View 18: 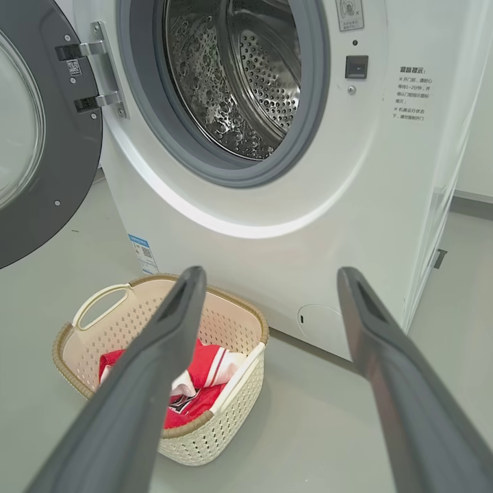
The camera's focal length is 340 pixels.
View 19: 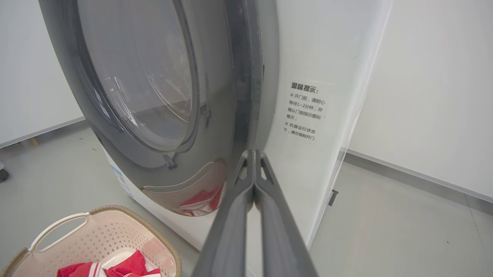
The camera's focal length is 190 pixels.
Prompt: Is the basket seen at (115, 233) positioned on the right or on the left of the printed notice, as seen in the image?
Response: Left

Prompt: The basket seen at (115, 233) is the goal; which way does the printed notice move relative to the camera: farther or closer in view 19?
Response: Farther

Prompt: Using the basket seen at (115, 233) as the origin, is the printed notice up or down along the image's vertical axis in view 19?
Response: Up

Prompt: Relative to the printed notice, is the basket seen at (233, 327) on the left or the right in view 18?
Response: Left

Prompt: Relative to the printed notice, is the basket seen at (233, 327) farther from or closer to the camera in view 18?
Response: Farther

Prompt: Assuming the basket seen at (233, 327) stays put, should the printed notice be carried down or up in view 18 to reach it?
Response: Down

